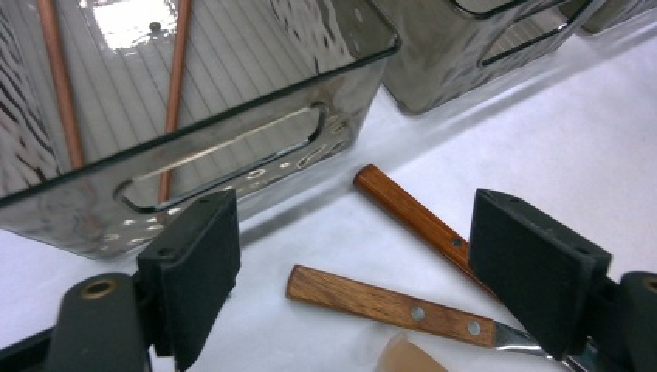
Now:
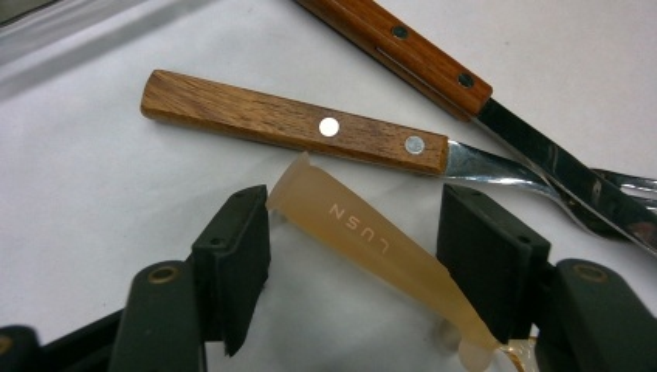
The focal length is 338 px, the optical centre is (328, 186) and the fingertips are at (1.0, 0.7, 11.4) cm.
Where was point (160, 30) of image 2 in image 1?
[288, 226]
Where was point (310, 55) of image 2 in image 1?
[393, 248]
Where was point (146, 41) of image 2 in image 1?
[279, 234]
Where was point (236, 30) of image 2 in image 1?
[341, 228]
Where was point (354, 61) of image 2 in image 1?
[422, 253]
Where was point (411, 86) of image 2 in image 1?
[462, 275]
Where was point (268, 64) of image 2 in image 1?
[365, 255]
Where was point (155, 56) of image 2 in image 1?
[287, 247]
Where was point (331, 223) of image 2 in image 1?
out of view
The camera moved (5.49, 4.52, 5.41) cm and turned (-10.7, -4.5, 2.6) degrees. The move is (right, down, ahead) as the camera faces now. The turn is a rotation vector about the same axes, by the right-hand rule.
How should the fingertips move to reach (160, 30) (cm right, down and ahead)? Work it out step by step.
Match in image 1: (288, 226)
Lens distortion: small
Without the rotation = (288, 226) rotated by (10.7, 4.5, -2.6) degrees = (315, 164)
Shift in x = 315 - 160 = 155 px
Pixels from centre = 315 - 328 = -13 px
Depth = (focal length * move right - pixels from centre * move ahead) / shift = (338 * 5.49 - (-13) * 5.41) / 155 = (1855.62 - (-70.33)) / 155 = 1925.95 / 155 = 12.4 cm
Right of the camera ~ -6.2 cm
Down from the camera ~ -5.9 cm
From the fingertips = (right, down, depth) - fingertips = (-6.2, -5.9, 12.4) - (1.0, 0.7, 11.4) = (-7.2, -6.6, 1.0) cm
Between the fingers? no
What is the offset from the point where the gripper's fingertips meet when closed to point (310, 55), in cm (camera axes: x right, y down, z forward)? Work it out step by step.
Match in image 1: (393, 248)
Lens distortion: small
Without the rotation = (393, 248) rotated by (10.7, 4.5, -2.6) degrees = (421, 181)
Shift in y = 181 - 55 = 126 px
Pixels from centre = 181 - 186 = -5 px
Depth = (focal length * move down - pixels from centre * move ahead) / shift = (338 * 4.52 - (-5) * 5.41) / 126 = (1527.76 - (-27.05)) / 126 = 1554.81 / 126 = 12.3 cm
Right of the camera = (x - centre x) * depth / focal length = (310 - 328) * 12.3 / 338 = -0.7 cm
Down from the camera = (y - centre y) * depth / focal length = (55 - 186) * 12.3 / 338 = -4.8 cm
From the fingertips = (right, down, depth) - fingertips = (-0.7, -4.8, 12.3) - (1.0, 0.7, 11.4) = (-1.7, -5.5, 0.9) cm
Between the fingers? no
